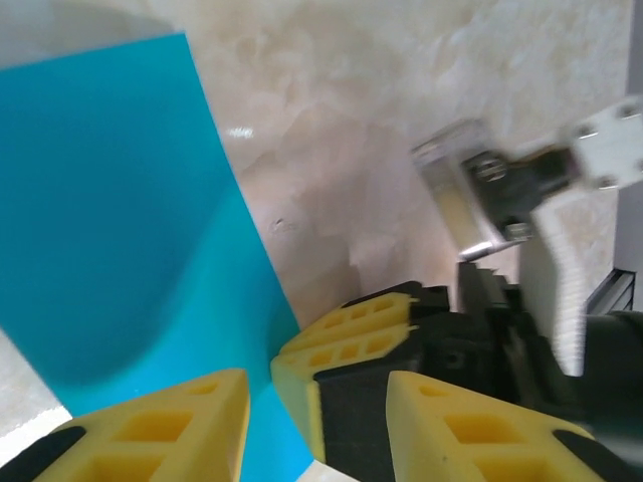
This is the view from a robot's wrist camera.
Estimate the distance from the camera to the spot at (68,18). around 4.2 in
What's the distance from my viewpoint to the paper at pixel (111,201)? around 4.8 in
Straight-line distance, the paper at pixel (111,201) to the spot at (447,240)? around 7.4 in
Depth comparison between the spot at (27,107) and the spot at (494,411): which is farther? the spot at (27,107)
